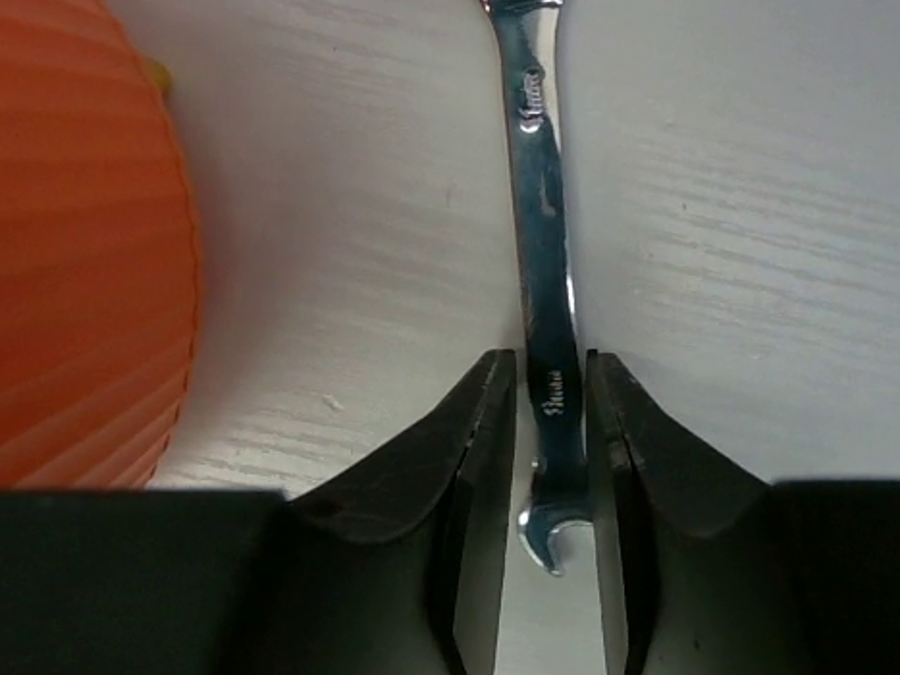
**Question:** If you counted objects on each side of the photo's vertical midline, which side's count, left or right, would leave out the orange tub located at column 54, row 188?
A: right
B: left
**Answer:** A

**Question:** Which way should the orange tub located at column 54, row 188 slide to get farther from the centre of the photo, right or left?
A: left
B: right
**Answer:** A

